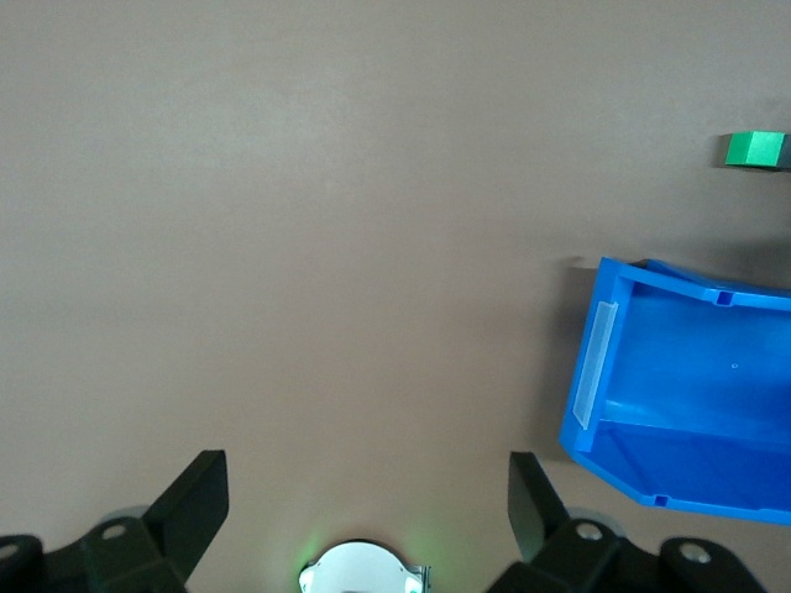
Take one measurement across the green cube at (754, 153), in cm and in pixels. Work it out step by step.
True size ~ 3.5 cm
Endpoints: (754, 166), (755, 132)
Apparent size = sqrt((755 - 754)**2 + (166 - 132)**2) = 34 px
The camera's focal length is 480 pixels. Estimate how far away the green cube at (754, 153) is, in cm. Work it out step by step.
Depth = focal length * true size / apparent size = 480 * 3.5 / 34 = 49.4 cm
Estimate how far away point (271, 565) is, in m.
0.746
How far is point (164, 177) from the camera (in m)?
0.596
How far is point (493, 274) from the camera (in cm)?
59.9
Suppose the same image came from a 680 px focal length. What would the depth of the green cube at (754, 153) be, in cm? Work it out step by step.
Depth = focal length * true size / apparent size = 680 * 3.5 / 34 = 70.0 cm
